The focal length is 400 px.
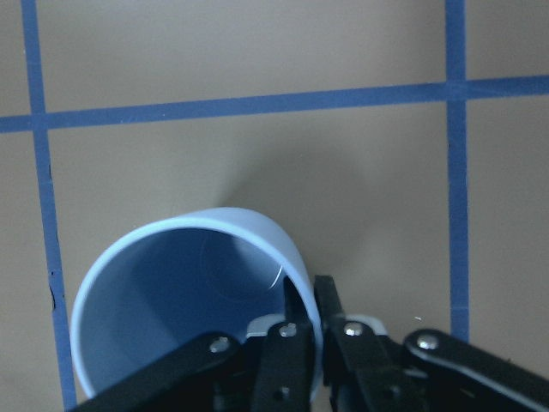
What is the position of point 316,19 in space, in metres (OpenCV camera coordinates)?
(0.018, -0.098, 0.213)

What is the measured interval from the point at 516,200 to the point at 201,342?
182 mm

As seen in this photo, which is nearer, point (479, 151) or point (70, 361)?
point (479, 151)

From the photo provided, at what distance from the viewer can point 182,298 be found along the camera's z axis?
0.204 m

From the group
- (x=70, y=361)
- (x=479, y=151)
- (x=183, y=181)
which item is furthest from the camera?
(x=70, y=361)

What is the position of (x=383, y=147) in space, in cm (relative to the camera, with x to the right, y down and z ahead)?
(5.5, -3.1, 21.6)

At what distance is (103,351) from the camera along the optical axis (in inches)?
5.85

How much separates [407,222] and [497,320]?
7.2cm

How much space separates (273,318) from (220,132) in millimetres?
129

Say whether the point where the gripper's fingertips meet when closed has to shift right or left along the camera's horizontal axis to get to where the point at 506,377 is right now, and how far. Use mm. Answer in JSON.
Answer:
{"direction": "right", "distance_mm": 40}

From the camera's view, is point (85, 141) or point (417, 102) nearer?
point (417, 102)

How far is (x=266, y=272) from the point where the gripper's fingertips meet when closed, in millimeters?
72

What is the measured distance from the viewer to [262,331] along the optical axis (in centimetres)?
11.5

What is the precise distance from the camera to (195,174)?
0.757 ft

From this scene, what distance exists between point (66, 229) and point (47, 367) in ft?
0.304

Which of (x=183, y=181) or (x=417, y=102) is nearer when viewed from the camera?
(x=417, y=102)

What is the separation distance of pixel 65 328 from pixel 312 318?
197mm

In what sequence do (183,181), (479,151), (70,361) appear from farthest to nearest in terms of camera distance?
(70,361)
(183,181)
(479,151)

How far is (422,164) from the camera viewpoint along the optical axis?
0.214 meters

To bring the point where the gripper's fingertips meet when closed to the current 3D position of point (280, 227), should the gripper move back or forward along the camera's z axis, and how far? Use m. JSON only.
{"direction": "forward", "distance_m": 0.064}

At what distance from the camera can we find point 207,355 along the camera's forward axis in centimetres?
10.4

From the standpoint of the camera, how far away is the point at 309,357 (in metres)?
0.109

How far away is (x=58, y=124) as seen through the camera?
0.781 feet

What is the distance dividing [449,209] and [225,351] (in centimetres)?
15.5

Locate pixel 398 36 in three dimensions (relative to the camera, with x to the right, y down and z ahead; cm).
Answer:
(6.1, -8.8, 20.9)

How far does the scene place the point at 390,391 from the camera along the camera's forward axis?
0.081m

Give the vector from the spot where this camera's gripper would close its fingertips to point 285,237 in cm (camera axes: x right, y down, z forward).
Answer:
(-0.9, -2.1, 5.2)
